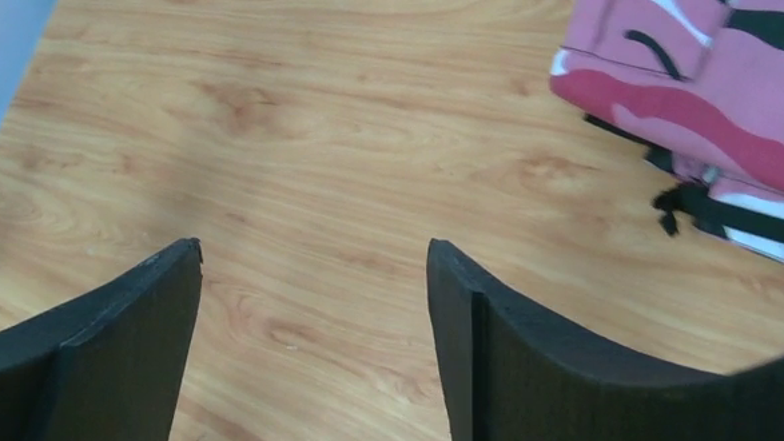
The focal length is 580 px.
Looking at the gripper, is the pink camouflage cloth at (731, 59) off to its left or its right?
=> Easy: right.
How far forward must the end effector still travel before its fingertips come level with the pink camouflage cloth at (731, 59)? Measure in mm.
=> 191 mm along the approach axis.
